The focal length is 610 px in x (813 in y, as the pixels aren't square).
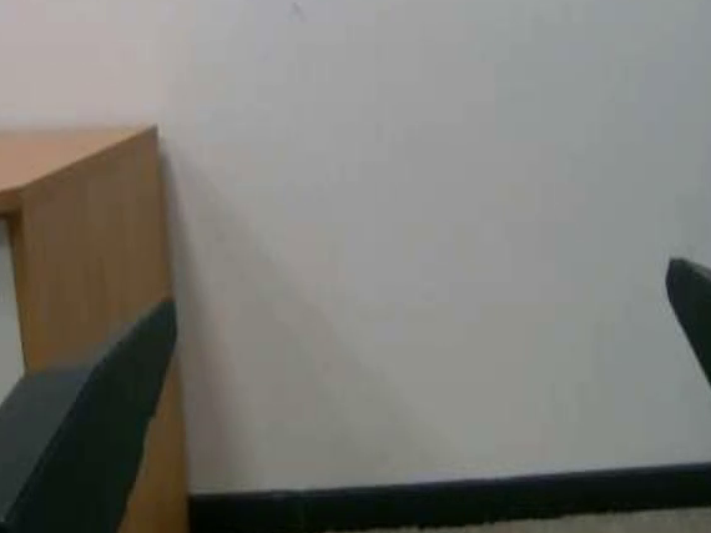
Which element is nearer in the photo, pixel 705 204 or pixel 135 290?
pixel 135 290

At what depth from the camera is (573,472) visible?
34.36 inches

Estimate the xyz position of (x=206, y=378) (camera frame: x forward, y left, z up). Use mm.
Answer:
(845, 203, -114)

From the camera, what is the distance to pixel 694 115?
75.8cm

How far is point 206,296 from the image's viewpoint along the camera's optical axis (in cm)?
81.8

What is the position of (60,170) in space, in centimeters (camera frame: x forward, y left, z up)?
(51.3, 24.6, 6.1)

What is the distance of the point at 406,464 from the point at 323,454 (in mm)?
117

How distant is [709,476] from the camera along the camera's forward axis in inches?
34.06

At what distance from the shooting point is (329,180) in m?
0.783

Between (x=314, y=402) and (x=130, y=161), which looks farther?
(x=314, y=402)

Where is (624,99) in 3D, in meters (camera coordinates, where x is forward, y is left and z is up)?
(0.755, -0.341, 0.159)

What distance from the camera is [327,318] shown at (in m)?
0.824

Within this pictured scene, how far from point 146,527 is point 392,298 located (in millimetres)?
360

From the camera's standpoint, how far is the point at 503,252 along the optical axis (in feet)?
2.629

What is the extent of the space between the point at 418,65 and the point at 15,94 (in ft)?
1.645

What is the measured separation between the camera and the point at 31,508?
0.266 feet

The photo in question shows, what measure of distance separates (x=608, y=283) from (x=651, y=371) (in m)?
0.121

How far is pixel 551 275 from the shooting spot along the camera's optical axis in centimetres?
80.8

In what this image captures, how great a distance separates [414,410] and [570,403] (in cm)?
21.9

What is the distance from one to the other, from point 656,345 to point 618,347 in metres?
0.054

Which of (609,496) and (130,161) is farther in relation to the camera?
(609,496)
